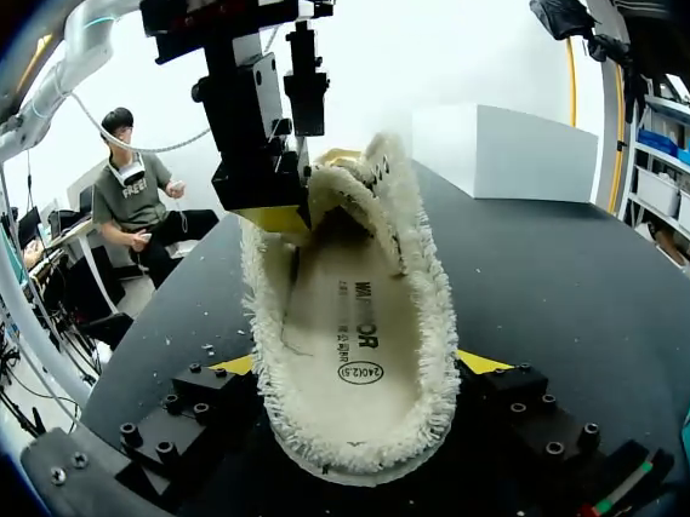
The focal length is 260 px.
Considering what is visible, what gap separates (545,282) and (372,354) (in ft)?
0.53

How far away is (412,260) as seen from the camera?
0.09 m

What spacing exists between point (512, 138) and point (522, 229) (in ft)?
0.51

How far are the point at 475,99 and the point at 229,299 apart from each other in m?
1.67

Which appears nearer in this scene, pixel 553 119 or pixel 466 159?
pixel 466 159

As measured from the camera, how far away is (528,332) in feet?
0.40

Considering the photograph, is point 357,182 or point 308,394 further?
point 357,182

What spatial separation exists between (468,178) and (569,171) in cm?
20.7

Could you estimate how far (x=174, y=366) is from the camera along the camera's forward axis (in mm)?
124

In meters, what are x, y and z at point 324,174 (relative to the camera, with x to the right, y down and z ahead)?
(-0.010, -0.039, 0.116)

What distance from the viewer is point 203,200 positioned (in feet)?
5.14

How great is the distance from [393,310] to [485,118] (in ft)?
1.04

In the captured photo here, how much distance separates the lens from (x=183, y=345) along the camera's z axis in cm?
13.9

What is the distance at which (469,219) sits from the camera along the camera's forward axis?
269 mm

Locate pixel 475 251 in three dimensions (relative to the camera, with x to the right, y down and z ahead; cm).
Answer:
(11.7, -0.7, 20.9)

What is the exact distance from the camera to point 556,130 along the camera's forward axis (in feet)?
0.87

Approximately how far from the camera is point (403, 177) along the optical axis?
0.10 metres

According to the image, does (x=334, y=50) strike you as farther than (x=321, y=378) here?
Yes

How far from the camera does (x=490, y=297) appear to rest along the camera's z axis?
15.5cm

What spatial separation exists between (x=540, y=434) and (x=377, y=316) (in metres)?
0.09

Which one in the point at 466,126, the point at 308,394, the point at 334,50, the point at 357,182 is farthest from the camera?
the point at 334,50

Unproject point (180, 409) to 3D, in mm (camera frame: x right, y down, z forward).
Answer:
(-53, 47, 58)

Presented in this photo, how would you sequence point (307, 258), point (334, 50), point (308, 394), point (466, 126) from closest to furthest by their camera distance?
point (308, 394) → point (307, 258) → point (466, 126) → point (334, 50)
